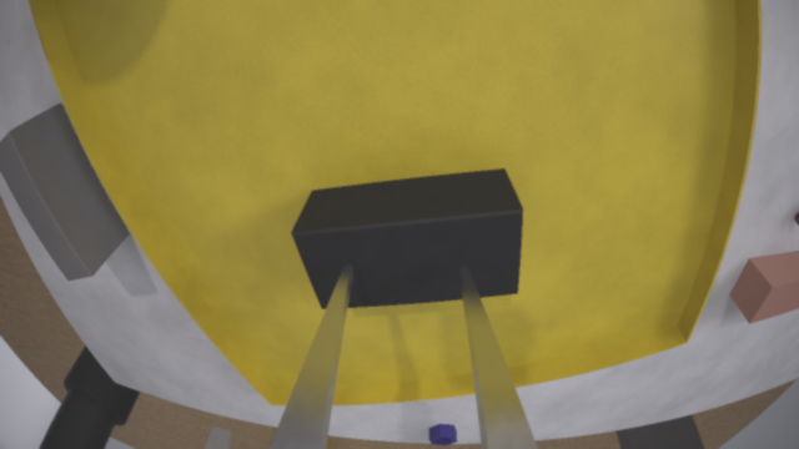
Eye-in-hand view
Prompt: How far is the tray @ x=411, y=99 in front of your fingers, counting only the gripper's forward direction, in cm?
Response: Approximately 3.3 centimetres.

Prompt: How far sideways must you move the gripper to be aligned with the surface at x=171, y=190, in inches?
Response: 3.9 inches to the left.

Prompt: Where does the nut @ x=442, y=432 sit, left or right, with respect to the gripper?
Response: Right.

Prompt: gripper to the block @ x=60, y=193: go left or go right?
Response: Left.

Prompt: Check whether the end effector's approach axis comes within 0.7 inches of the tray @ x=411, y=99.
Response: No.

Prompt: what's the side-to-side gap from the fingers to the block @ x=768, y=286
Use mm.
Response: 199 millimetres to the right.

